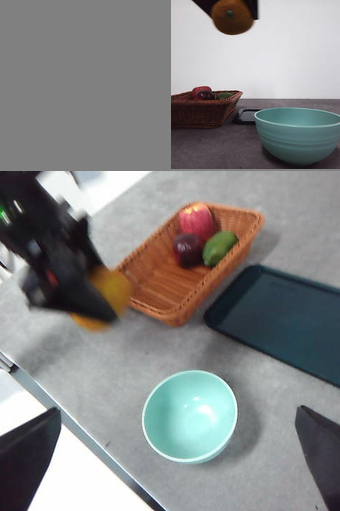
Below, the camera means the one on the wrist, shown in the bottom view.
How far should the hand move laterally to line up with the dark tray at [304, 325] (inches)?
Right: 7.6 inches
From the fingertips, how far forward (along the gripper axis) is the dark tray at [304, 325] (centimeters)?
36.1 centimeters
